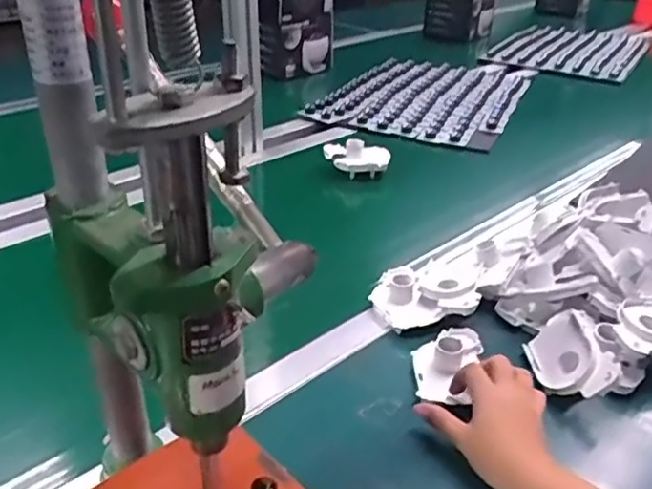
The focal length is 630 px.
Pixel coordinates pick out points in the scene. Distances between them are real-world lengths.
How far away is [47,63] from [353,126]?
87.1 centimetres

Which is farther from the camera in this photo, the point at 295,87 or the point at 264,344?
the point at 295,87

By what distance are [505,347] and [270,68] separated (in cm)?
93.0

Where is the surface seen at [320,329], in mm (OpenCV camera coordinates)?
(-11, 159, 1191)

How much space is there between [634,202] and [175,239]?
24.70 inches

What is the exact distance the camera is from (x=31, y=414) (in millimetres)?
868

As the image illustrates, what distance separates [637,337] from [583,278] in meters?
0.094

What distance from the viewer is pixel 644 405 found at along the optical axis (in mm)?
568

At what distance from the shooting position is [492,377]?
54.0 centimetres

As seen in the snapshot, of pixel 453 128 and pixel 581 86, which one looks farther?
pixel 581 86

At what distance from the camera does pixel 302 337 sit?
1207mm

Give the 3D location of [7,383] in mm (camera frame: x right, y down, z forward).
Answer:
(-428, 186, 848)

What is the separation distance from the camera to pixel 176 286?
0.283 metres

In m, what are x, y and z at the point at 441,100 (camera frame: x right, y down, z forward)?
(0.228, -0.284, 1.251)

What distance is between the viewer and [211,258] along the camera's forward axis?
29.7 centimetres

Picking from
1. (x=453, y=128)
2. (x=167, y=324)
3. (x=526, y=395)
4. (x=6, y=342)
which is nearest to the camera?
(x=167, y=324)

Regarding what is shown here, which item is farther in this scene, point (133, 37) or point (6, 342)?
point (6, 342)

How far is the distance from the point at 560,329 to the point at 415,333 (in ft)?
0.471

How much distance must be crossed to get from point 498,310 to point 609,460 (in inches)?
7.15

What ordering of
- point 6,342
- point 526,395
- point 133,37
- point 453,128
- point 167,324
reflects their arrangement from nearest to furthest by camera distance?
point 133,37 → point 167,324 → point 526,395 → point 6,342 → point 453,128

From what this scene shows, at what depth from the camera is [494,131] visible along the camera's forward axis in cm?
114.6

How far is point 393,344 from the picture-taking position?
0.653 m

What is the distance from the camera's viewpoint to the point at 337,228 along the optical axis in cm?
106.0
